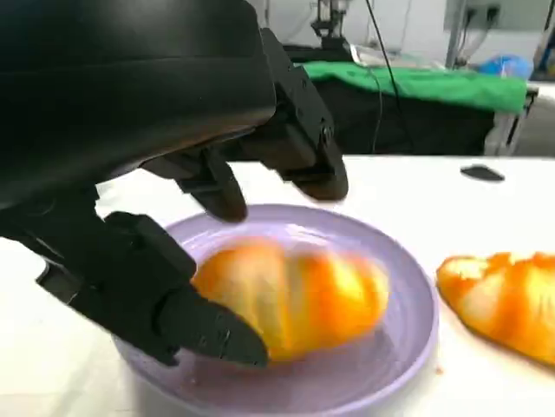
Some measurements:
Q1. What is the depth value of the spot at pixel <405, 318>, in inches? Return JSON.
A1. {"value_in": 8.1}

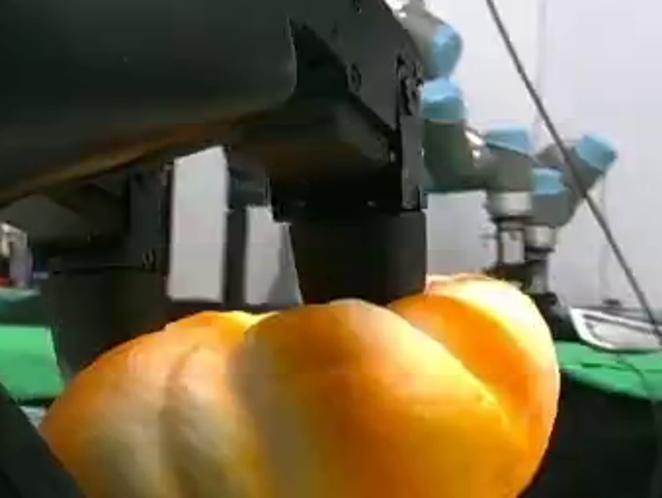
Q2. What is the depth value of the spot at pixel <520, 180>, in inches? Return JSON.
A2. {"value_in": 48.3}

